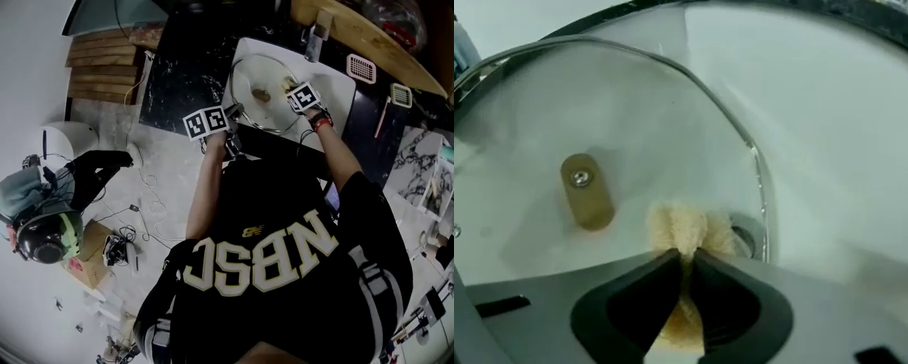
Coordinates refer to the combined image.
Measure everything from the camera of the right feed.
Query: What distance is the pale yellow sponge @ x=687, y=226 from the camera at in inches?
Result: 4.4 inches
Query: distance from point x=812, y=105 to the pale yellow sponge @ x=687, y=226 in inches?
Result: 4.7 inches
Query: Report the depth value at point x=612, y=24. Measure in inches.
Result: 5.6 inches
Query: how far is point x=612, y=24 from point x=647, y=70 in real life
Measure in inches.
Result: 2.7 inches
Query: What is the true 3D distance from point x=605, y=76 to point x=748, y=175 in inches?
Result: 7.7 inches
